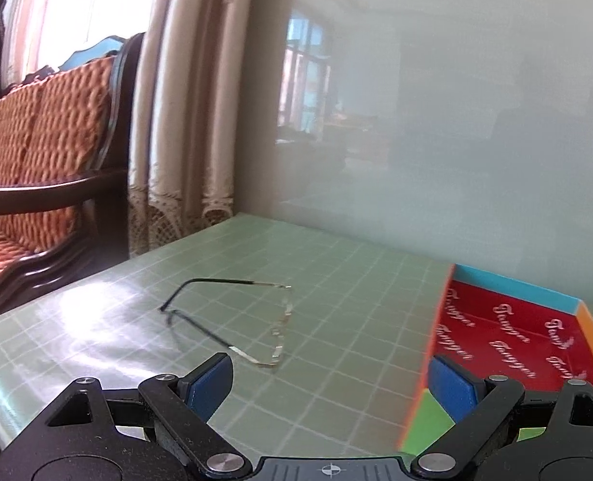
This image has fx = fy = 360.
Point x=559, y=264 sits 471 mm from the camera.
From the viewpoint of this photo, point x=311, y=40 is 590 mm away.
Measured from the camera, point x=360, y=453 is 194 mm away.
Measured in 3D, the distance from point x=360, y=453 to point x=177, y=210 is 558 mm.
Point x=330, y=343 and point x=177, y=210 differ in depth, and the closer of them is point x=330, y=343.
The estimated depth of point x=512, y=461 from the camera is 50 mm.
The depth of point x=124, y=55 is 647 mm.
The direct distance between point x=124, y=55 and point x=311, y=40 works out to 407 mm.
